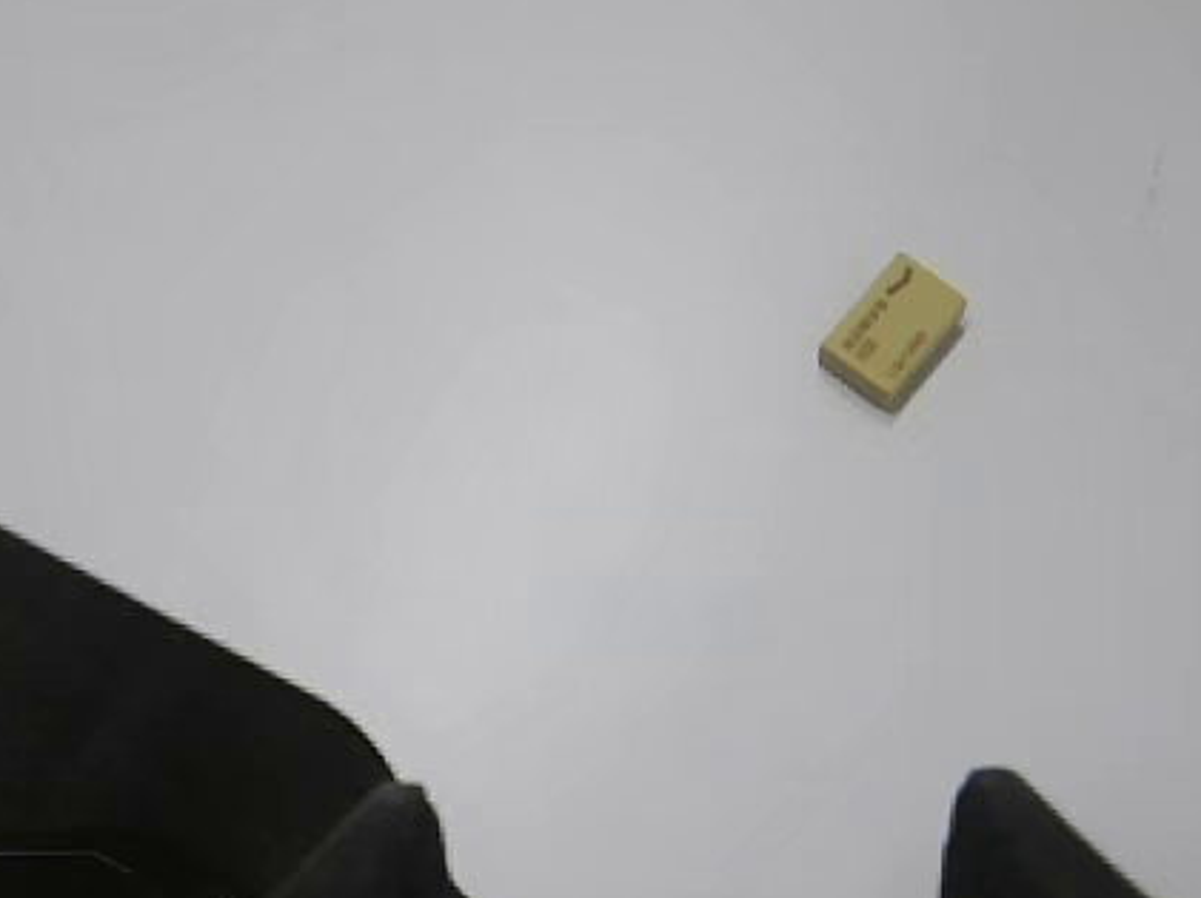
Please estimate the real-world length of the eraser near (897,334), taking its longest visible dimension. around 0.034 m
